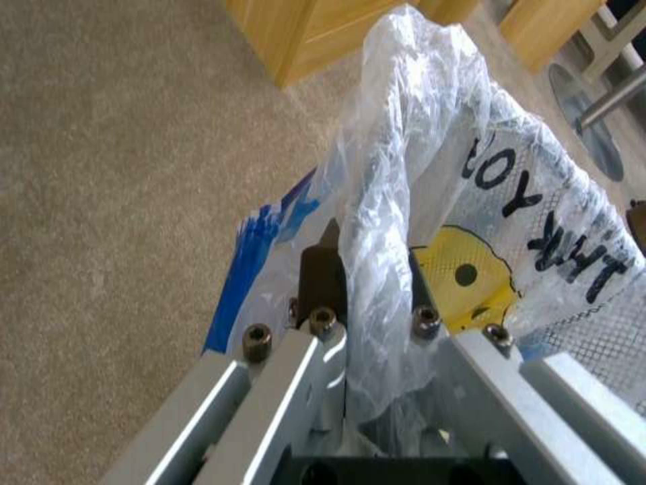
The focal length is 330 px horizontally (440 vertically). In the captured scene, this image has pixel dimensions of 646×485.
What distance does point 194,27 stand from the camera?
600 millimetres

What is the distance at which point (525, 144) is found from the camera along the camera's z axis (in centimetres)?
18.1

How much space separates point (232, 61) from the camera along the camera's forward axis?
2.025ft

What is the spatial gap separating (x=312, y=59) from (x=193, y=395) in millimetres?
665

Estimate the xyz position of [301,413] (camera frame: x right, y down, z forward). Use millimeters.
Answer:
(-5, 32, 81)

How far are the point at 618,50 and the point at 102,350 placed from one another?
263.3 cm

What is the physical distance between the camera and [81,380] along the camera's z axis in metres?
0.36

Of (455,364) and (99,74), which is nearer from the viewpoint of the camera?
(455,364)

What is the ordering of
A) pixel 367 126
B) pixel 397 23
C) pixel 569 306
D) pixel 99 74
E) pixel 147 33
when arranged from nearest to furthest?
pixel 367 126
pixel 397 23
pixel 569 306
pixel 99 74
pixel 147 33

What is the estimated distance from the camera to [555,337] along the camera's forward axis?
22.0 centimetres

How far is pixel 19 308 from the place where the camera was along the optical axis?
0.35m

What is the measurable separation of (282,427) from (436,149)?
126mm

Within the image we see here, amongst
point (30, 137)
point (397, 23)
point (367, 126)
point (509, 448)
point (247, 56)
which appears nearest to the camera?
point (509, 448)

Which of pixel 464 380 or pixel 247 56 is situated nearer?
pixel 464 380

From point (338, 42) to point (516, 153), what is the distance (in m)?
0.60

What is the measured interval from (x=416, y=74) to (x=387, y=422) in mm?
99

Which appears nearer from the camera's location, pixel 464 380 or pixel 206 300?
pixel 464 380

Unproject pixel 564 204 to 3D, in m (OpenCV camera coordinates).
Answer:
(0.143, -0.016, 0.193)

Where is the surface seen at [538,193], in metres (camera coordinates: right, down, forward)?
(0.128, -0.021, 0.193)

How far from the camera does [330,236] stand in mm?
126

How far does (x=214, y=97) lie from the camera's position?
0.57 m

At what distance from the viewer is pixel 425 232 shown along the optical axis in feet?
0.70

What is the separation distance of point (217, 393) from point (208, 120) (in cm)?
53.1
